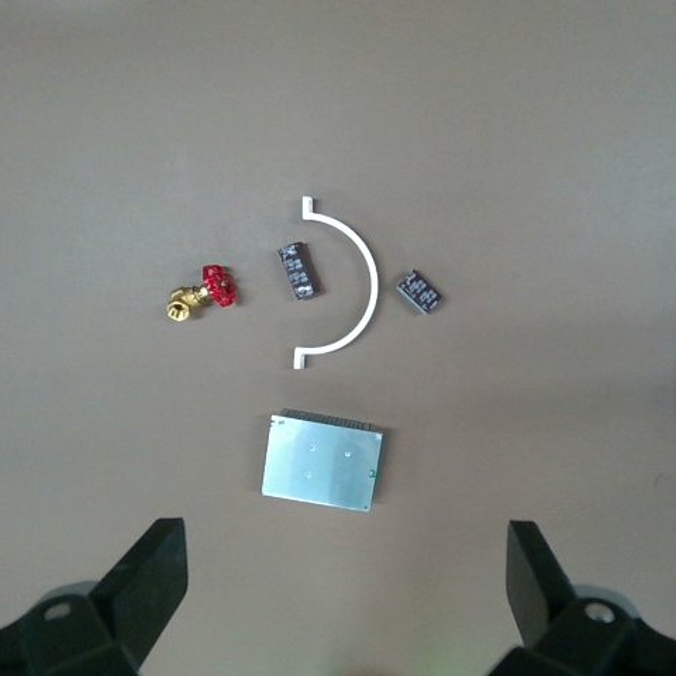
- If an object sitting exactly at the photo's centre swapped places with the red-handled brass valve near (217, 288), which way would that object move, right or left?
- Left.
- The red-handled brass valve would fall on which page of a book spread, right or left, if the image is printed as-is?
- Left.
